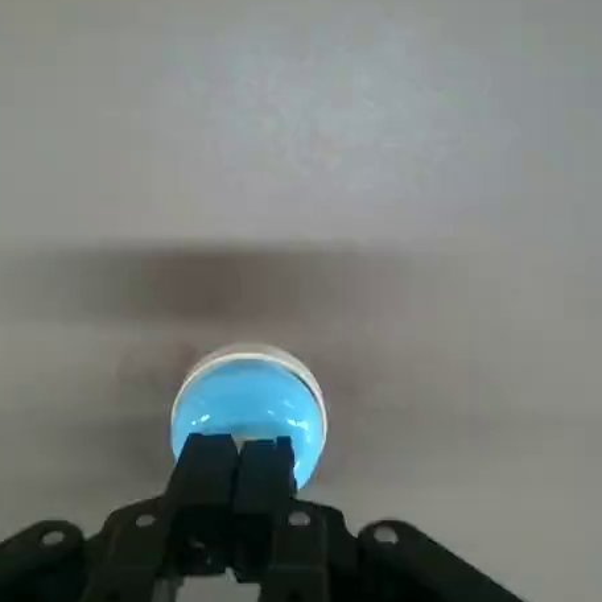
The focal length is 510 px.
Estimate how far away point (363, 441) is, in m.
0.216
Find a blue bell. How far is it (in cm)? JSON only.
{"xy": [250, 401], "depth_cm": 18.3}
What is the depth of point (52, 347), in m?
0.207
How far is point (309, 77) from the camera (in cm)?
18.7
